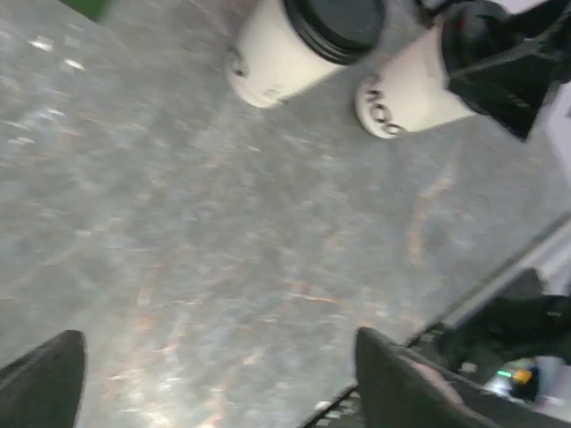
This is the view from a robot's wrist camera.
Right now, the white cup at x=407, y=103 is 365mm from the gripper tips.
